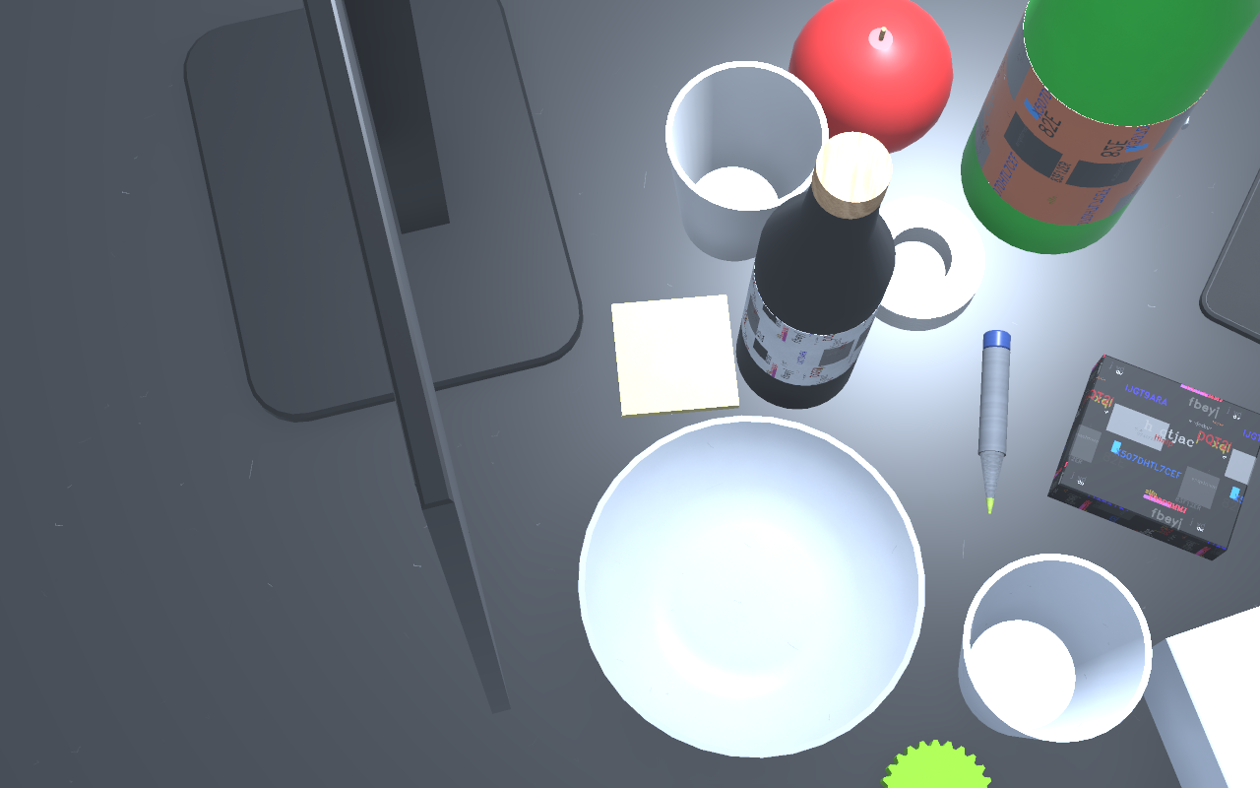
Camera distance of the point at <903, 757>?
Roughly 921 mm from the viewpoint.
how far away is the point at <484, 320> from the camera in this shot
Its depth is about 982 mm.
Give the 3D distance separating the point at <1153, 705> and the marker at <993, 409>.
About 160 mm apart.
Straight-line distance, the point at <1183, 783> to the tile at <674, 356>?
It comes to 317 mm.
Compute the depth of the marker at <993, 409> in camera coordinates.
It's roughly 969 mm from the lens.
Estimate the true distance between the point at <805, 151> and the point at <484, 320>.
roughly 179 mm
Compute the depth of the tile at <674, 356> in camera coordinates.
Close to 983 mm.
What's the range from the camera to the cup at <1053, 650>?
Maybe 944 mm.
